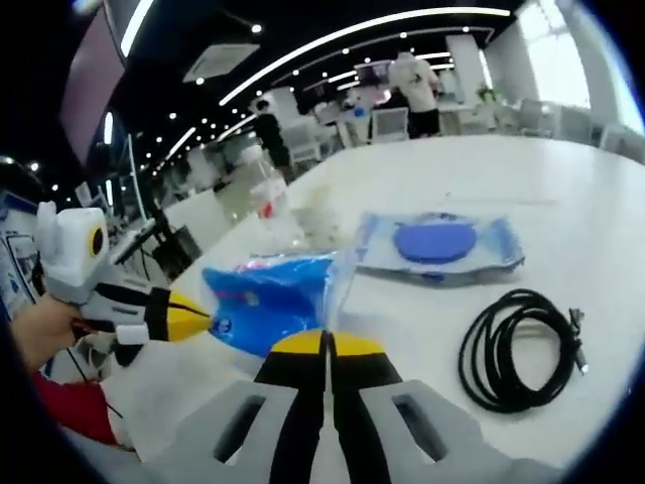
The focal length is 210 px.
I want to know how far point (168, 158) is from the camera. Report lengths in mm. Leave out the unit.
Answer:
3926
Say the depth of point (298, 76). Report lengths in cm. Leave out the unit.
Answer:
421
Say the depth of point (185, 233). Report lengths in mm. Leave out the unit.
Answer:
1509
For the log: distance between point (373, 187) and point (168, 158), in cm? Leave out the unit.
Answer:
559
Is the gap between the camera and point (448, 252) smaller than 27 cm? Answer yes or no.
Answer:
Yes.
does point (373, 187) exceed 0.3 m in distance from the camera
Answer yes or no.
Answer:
Yes.
